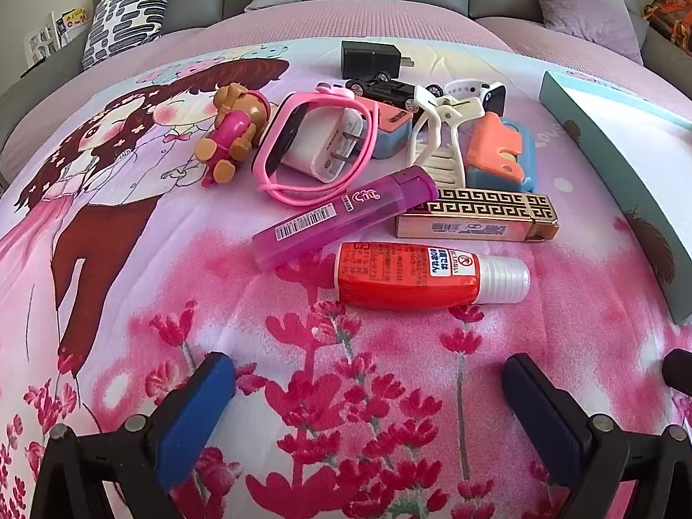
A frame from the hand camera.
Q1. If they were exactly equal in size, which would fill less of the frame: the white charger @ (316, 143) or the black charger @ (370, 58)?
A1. the black charger

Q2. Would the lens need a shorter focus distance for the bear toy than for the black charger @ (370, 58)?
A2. yes

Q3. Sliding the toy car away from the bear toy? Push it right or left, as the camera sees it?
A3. right

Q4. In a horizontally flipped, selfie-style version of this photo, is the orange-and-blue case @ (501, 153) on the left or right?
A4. left

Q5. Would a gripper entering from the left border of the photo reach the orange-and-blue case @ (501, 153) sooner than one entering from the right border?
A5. no

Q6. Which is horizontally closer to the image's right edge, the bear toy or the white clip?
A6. the white clip

